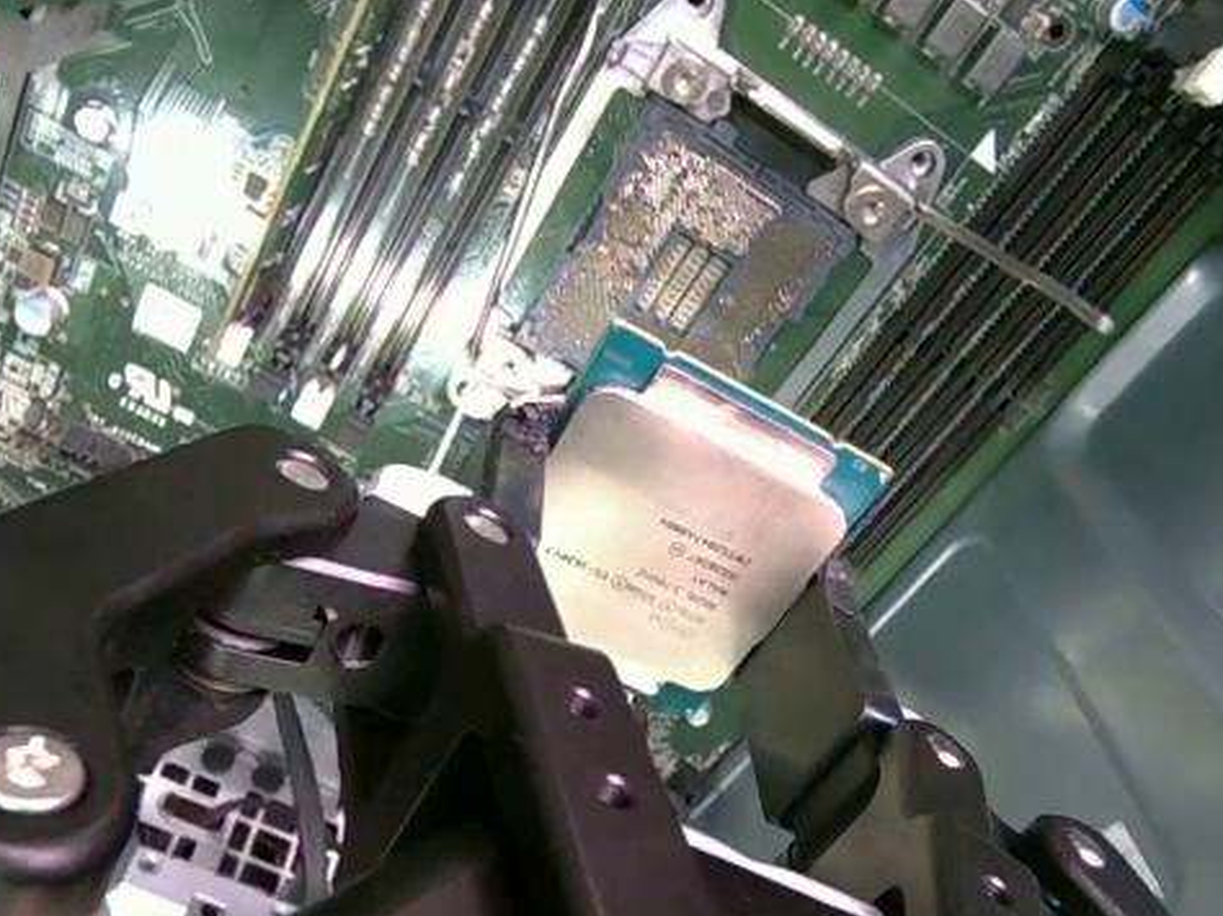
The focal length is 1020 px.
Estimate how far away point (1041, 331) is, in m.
0.227
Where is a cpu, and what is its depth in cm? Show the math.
Location: (710, 537)
Opposite edges: (545, 454), (794, 595)
Size in pixels = √((794 - 545)² + (595 - 454)²) = 286 px
Actual size ≈ 4.3 cm
Depth = focal length × actual size / size in pixels = 1020 × 4.3 / 286 = 15.3 cm
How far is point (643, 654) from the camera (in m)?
0.155
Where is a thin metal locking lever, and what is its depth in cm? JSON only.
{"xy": [1015, 264], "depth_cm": 21.9}
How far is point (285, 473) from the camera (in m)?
0.104
